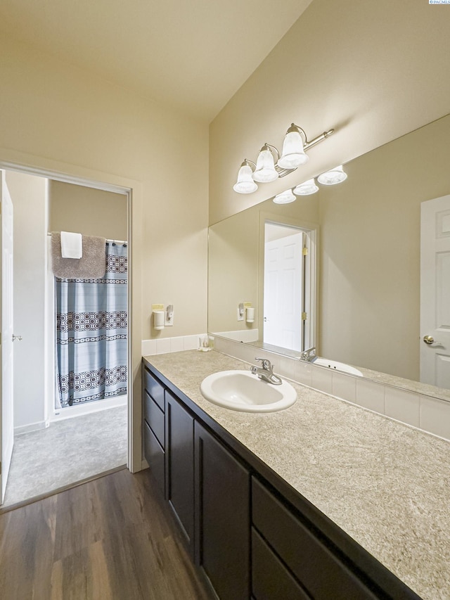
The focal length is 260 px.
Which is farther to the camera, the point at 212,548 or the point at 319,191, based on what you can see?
the point at 319,191

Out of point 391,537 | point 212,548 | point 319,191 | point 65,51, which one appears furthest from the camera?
point 65,51

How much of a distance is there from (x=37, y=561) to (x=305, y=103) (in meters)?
2.65

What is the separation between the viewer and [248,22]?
138 centimetres

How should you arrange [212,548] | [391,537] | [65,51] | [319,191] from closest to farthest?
[391,537] → [212,548] → [319,191] → [65,51]

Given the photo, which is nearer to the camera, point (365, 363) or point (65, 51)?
point (365, 363)

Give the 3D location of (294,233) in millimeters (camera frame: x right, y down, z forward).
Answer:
(378, -360, 1395)

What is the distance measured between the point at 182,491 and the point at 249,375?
636 millimetres

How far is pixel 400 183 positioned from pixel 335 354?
2.42 ft

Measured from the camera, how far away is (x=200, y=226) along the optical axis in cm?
215

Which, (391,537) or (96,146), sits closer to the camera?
(391,537)

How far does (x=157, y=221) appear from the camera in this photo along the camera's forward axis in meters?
1.92

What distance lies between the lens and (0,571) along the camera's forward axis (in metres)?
1.20

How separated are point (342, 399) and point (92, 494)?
1.69 m

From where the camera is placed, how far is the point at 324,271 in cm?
122

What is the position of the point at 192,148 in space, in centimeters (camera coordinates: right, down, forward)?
(-27, -124, 209)

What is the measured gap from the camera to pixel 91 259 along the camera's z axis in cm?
279

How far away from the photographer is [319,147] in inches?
49.0

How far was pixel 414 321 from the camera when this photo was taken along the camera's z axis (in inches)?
36.6

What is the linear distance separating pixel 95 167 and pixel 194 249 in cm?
86

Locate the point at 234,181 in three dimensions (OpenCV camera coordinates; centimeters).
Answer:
(7, -87, 188)

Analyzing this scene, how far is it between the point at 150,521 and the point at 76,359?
6.27ft

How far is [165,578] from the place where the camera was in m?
1.17
